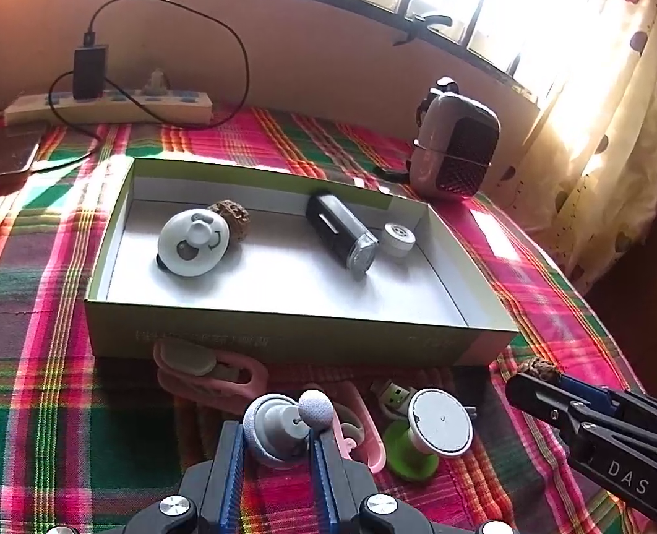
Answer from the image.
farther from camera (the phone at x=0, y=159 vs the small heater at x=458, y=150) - the small heater
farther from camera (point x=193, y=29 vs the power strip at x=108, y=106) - point x=193, y=29
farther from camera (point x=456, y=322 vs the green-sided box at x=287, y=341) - point x=456, y=322
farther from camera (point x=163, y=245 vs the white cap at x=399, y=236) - the white cap at x=399, y=236
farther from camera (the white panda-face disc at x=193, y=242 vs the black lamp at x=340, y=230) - the black lamp
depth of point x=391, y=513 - 2.7 in
